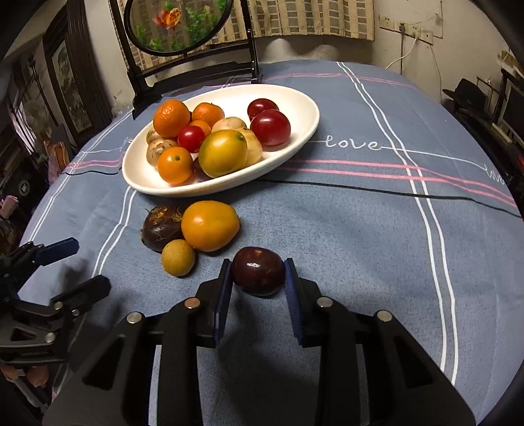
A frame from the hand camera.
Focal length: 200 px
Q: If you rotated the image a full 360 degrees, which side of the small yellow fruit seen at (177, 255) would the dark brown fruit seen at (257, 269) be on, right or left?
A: Right.
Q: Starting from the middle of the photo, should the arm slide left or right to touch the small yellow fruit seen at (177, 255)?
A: Left.
